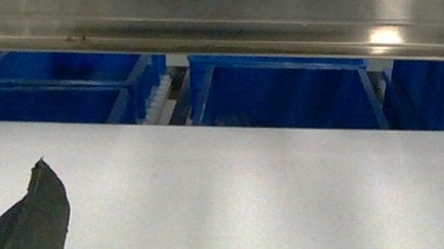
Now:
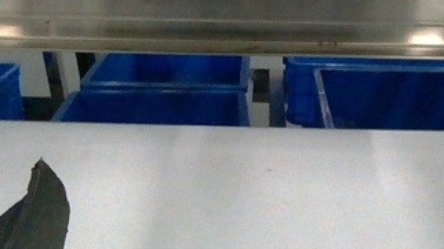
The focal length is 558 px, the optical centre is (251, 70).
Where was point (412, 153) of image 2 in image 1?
[161, 146]
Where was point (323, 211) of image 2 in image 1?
hidden
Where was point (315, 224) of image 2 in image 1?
hidden
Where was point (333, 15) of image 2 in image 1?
[62, 9]
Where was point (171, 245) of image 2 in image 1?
out of view
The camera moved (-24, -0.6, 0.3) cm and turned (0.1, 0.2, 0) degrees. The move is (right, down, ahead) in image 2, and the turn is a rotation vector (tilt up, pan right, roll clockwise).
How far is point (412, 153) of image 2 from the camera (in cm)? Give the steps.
Match in image 1: (161, 146)
Lens distortion: small
With the camera's turn undone = (161, 146) rotated by (-0.1, -0.2, 0) degrees = (159, 147)
Parallax in x = 159 − 412 = -253 px
Pixels from centre = 159 − 251 = -92 px
Depth = (focal length × move right − pixels from centre × move ahead) ÷ parallax = (558 × (-24) − (-92) × 0.3) ÷ (-253) = (-13392 − (-27.6)) ÷ (-253) = -13364.4 ÷ (-253) = 52.8 cm
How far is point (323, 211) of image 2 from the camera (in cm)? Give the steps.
Match in image 1: hidden, so can't triangulate
Depth by eye ≈ 46.1 cm
